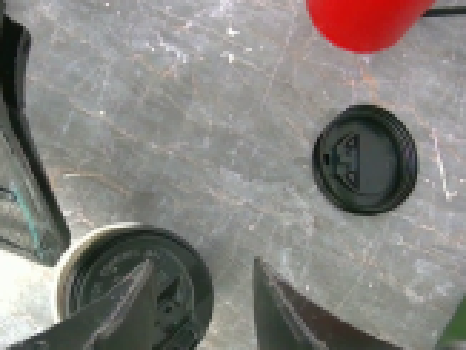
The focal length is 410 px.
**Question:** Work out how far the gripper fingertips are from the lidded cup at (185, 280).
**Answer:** 3.9 inches

